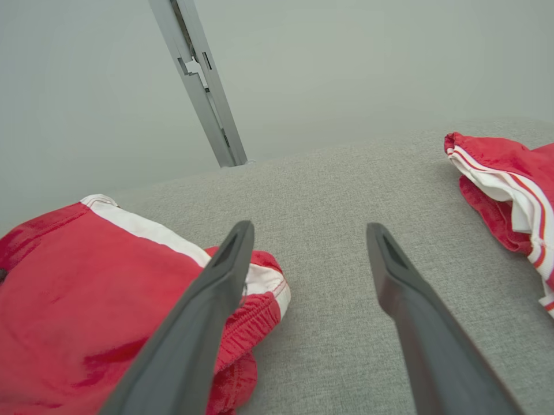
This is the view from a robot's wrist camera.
depth reading for the surface at column 388, row 46: 593 millimetres
greater camera distance (the surface at column 133, row 175, the surface at column 136, row 241): the surface at column 133, row 175
the surface at column 491, row 259 distance from viewpoint: 199 millimetres
sensor-to-surface at column 511, row 87 distance: 630 millimetres
depth reading for the surface at column 52, row 238: 280 millimetres
depth reading for the surface at column 366, row 356: 173 millimetres
